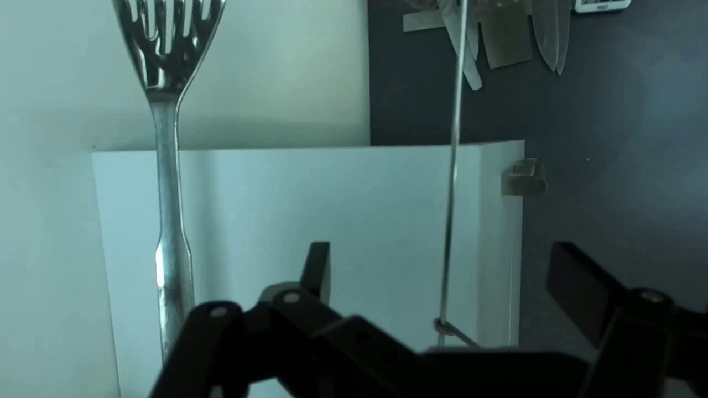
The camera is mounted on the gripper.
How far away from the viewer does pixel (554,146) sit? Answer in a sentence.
The distance from the camera to pixel (554,146) comes out to 71.7cm.
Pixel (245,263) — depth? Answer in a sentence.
From where the picture was taken, pixel (245,263) is about 29.8cm away.
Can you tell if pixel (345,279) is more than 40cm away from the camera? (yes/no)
No.
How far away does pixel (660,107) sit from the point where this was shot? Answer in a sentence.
From where the picture was taken, pixel (660,107) is about 65.1cm away.
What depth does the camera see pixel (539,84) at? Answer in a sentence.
Relative to the camera, pixel (539,84) sits at a depth of 71.4cm.
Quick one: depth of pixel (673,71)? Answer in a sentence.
Pixel (673,71) has a depth from the camera of 63.9cm.
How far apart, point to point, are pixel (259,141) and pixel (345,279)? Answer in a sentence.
distance from pixel (259,141) to pixel (345,279) is roughly 34.4cm
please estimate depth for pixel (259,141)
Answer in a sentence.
The distance between the lens and pixel (259,141) is 55.6cm.
